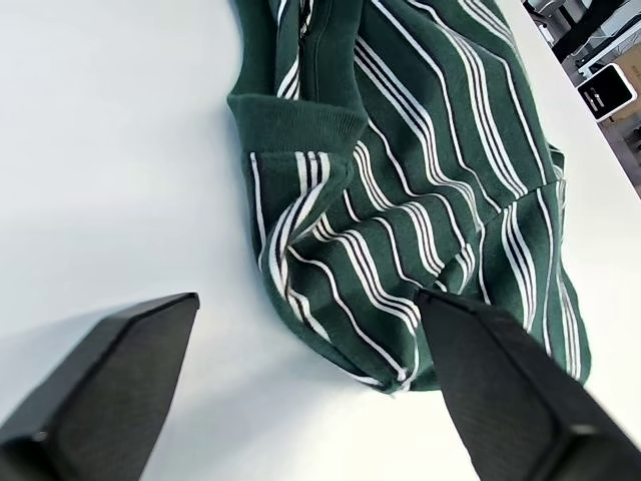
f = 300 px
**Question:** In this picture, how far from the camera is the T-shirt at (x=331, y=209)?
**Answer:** 5.3 inches from the camera.

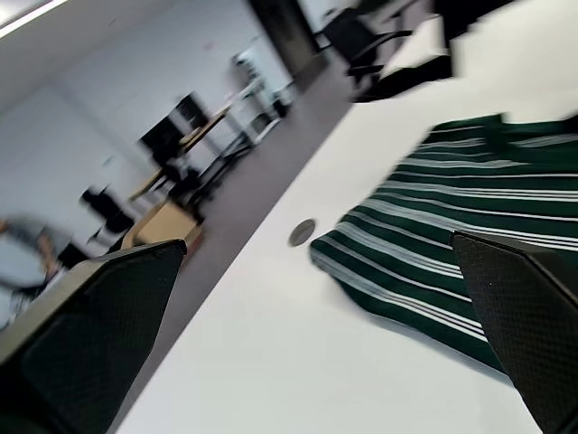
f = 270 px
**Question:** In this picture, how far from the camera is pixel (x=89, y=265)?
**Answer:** 2.5 inches from the camera.

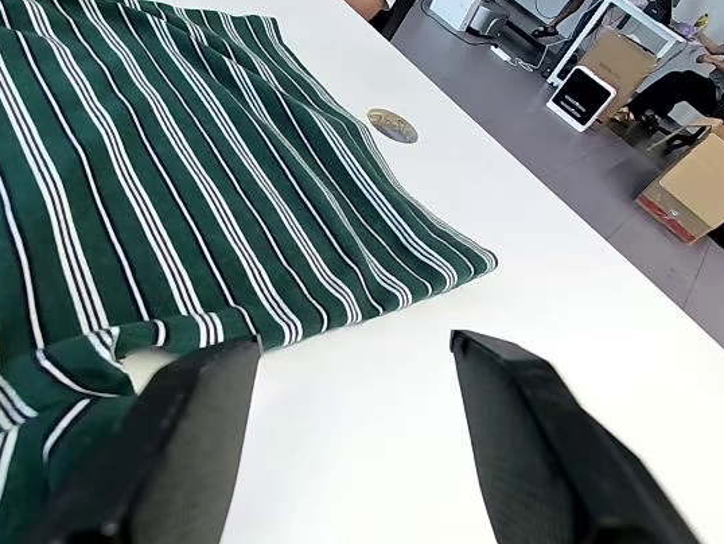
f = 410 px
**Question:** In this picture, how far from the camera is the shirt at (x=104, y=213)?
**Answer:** 7.8 inches from the camera.

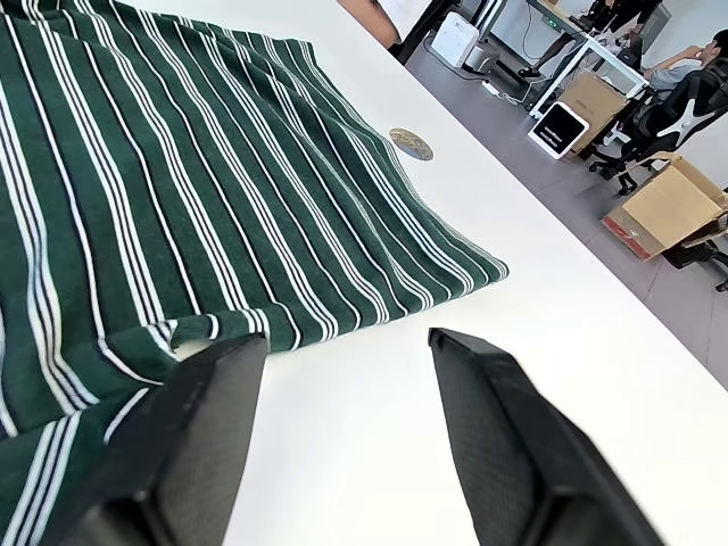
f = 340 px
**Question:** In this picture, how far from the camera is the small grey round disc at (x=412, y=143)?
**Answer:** 14.8 inches from the camera.

